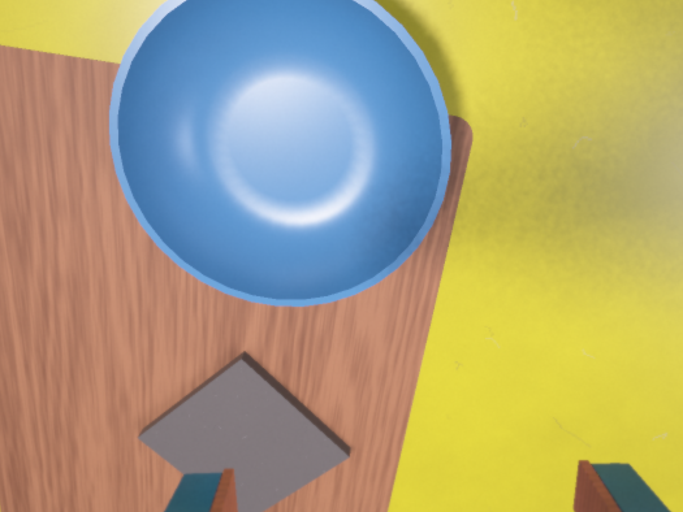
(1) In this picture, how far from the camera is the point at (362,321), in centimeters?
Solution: 26.0 cm.
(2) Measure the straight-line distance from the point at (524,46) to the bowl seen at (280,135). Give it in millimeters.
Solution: 95 mm.
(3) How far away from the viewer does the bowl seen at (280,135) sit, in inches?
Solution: 8.8 in.
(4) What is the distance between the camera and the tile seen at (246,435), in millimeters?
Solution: 284 mm.
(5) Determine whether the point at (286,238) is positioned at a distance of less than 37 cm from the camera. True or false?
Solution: True.
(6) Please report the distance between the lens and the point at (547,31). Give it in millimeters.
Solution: 205 mm.
